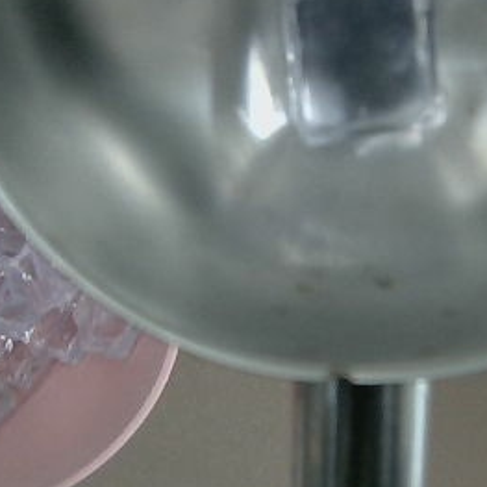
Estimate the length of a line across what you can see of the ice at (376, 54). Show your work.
Actual size ≈ 2.1 cm
Edges: (289, 61), (431, 51)
Size in pixels = √((431 - 289)² + (61 - 51)²) = 142 px
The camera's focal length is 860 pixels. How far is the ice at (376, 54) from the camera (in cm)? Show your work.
Distance = focal length · actual size / size in pixels = 860 · 2.1 / 142 = 12.7 cm
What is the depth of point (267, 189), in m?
0.124
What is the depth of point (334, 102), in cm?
12.4
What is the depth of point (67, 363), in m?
0.346
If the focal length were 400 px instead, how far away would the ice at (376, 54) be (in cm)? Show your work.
Distance = focal length · actual size / size in pixels = 400 · 2.1 / 142 = 5.9 cm
